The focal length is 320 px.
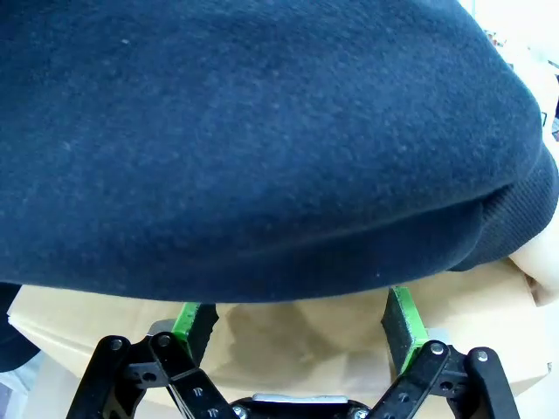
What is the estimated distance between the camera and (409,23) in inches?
2.56

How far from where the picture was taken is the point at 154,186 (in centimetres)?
6.6

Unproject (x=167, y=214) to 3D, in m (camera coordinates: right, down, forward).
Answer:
(-0.025, 0.000, 0.067)

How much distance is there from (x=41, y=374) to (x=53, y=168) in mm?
316

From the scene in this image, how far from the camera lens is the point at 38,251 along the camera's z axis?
0.219ft

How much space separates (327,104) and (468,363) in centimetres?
9.0

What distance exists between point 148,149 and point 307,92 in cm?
3.7

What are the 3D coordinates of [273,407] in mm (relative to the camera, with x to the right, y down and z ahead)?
(-2, 54, 77)

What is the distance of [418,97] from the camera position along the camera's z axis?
0.066 m

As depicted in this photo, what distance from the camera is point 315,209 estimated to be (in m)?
0.069

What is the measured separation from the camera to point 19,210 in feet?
0.211

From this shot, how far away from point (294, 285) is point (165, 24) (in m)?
0.075

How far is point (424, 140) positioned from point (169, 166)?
58 millimetres

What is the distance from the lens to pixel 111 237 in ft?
0.222

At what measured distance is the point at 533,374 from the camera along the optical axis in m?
0.113

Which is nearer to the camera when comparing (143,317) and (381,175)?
(381,175)

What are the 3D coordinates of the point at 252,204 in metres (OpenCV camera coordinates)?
(-0.006, -0.002, 0.067)

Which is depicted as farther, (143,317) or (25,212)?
(143,317)

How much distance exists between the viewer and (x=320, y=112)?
66mm

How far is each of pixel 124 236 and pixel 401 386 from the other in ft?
0.273

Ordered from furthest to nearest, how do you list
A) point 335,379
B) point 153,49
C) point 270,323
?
point 270,323 > point 335,379 > point 153,49

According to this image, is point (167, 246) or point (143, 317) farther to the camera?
point (143, 317)

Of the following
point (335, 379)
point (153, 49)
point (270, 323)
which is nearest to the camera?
point (153, 49)
